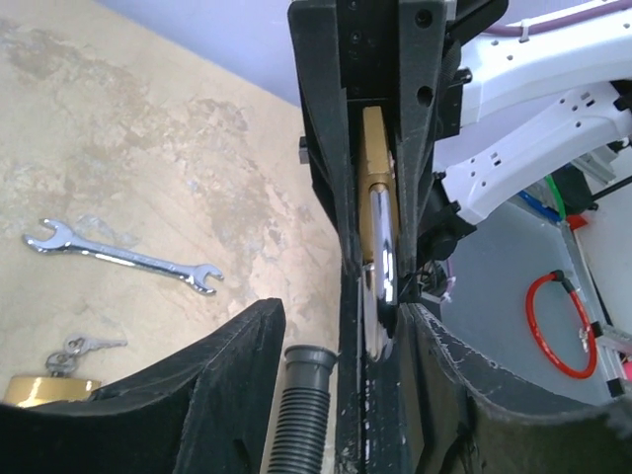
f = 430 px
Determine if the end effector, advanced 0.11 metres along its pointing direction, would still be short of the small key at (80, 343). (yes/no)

no

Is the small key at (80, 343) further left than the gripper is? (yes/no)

yes

